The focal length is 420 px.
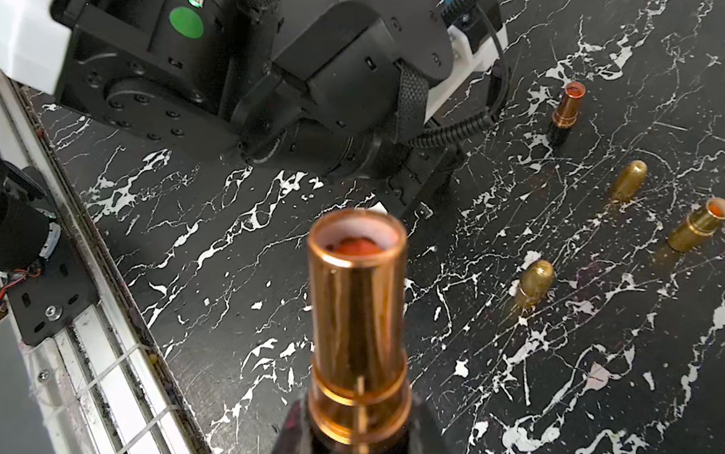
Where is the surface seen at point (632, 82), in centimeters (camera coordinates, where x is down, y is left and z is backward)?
(-13.8, -27.6, -41.4)

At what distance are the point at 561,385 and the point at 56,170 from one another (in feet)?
1.88

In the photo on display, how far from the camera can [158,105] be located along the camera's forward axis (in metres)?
0.17

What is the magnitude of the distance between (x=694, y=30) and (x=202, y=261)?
55.7 centimetres

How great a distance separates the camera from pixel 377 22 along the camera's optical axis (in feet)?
0.53

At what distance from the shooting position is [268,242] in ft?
1.35

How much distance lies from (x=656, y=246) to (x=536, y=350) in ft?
0.44

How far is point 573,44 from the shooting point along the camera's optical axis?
443 millimetres

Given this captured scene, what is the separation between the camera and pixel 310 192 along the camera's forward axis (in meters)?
0.43

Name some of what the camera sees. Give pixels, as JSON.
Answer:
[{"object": "lipstick", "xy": [359, 320]}]

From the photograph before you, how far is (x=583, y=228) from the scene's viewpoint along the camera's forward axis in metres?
0.37

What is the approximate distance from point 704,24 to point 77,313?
69.5 centimetres

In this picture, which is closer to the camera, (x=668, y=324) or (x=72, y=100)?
(x=72, y=100)

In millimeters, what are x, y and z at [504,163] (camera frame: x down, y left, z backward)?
(-59, -138, -404)

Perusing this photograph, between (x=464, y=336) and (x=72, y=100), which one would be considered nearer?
(x=72, y=100)

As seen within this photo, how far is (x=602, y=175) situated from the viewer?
0.38 meters

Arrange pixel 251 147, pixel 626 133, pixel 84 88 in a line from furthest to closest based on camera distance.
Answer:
pixel 626 133 > pixel 251 147 > pixel 84 88

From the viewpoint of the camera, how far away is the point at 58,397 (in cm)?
38.6
